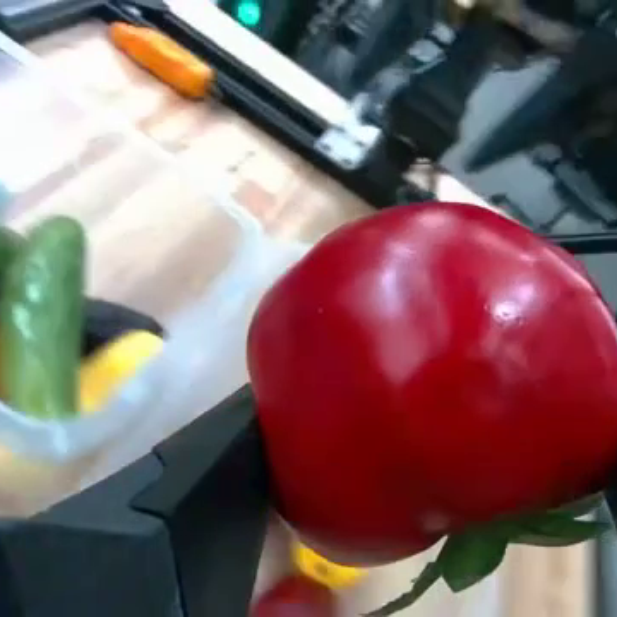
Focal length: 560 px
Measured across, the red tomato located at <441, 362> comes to 2.2 inches.
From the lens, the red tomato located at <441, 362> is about 3.0 inches away.
